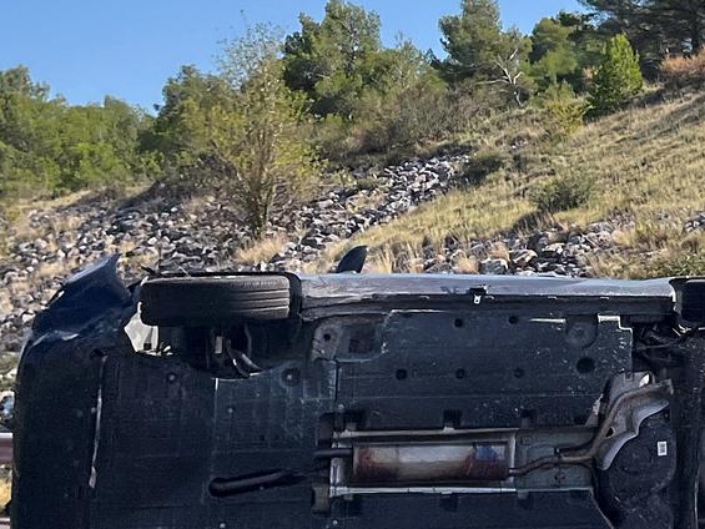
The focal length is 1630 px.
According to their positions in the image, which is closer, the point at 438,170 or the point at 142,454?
the point at 142,454

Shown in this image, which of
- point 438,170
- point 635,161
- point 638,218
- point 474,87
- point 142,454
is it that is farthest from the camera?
point 474,87

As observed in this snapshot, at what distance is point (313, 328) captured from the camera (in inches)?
261

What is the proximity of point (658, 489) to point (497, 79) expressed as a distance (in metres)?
53.0

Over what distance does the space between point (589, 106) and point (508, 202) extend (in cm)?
1027

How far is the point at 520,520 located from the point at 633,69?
1662 inches

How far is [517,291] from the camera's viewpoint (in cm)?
674

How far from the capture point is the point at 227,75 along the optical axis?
43054 mm

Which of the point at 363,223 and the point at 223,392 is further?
the point at 363,223

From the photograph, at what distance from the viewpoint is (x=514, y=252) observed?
1303 inches

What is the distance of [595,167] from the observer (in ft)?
131

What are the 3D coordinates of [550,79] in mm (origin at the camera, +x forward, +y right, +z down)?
(57279, 6979, -6547)

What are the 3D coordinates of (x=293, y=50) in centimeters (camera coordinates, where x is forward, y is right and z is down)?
(6116, -213, -792)

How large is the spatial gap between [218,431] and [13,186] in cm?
5486

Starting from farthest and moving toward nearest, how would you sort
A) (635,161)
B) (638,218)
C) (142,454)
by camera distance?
(635,161)
(638,218)
(142,454)

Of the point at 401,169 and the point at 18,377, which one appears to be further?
the point at 401,169

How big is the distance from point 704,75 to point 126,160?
958 inches

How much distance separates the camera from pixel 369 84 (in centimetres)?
5836

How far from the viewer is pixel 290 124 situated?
4276cm

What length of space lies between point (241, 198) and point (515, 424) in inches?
1453

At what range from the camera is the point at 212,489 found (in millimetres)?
6529

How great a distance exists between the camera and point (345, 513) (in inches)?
262

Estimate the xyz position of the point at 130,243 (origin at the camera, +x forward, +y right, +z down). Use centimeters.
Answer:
(4559, -600, -56)
